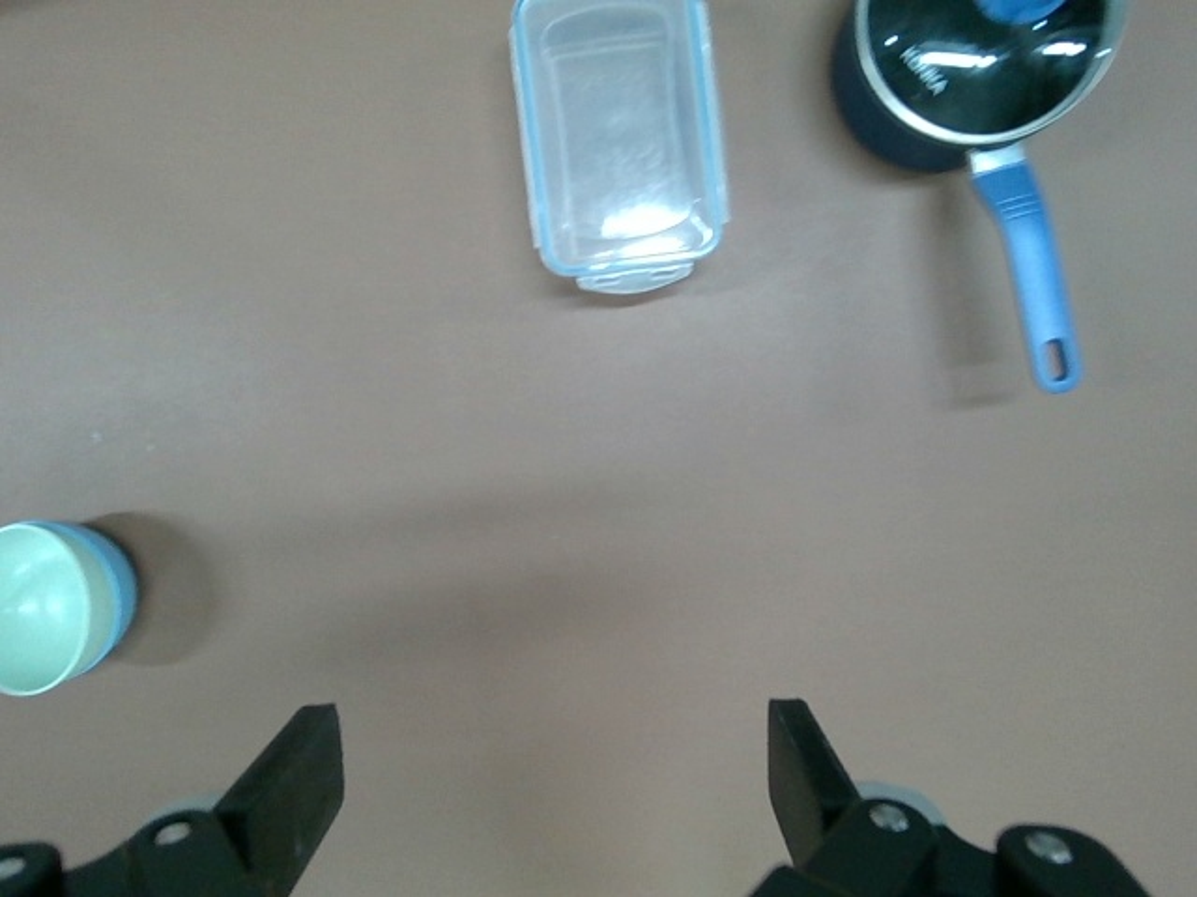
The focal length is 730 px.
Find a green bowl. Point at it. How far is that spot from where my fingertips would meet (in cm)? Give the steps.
Where the fingertips would meet: at (555, 714), depth ~ 16.4 cm
Green bowl: at (34, 610), depth ~ 60.5 cm
Ahead = object depth - fingertip depth = 60.5 - 16.4 = 44.1 cm
Right of the fingertips ~ -46.9 cm
Down from the fingertips ~ 7.4 cm
Straight-line distance = sqrt(ahead**2 + right**2 + down**2) = sqrt(44.1**2 + (-46.9)**2 + 7.4**2) = 64.8 cm
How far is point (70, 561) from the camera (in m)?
0.567
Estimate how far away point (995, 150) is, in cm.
49.4
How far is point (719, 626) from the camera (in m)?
0.611
